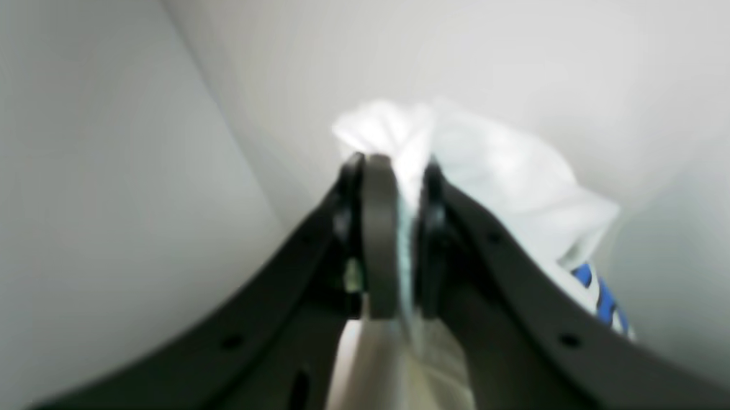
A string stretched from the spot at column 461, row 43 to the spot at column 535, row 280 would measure 47.9 cm.
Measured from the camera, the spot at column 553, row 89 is 45.0 cm away.
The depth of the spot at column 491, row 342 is 7.3 cm.
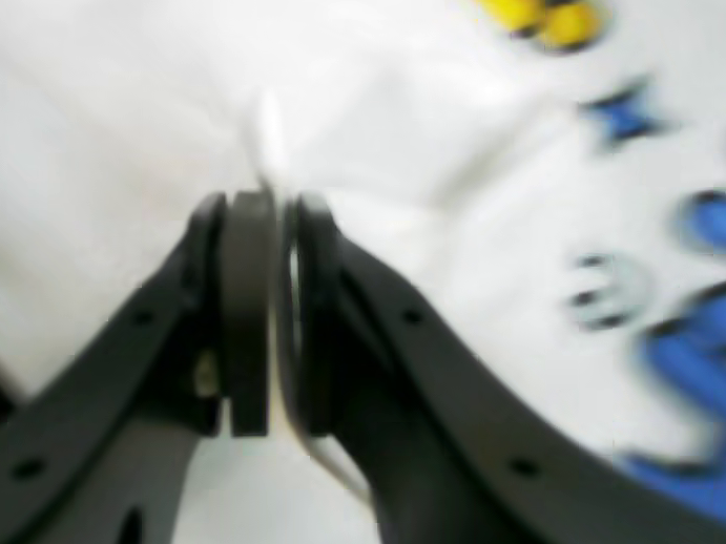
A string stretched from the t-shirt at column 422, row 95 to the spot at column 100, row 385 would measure 16.2 cm.
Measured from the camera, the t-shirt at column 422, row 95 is 20.2 cm away.
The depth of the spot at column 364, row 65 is 20.8 cm.
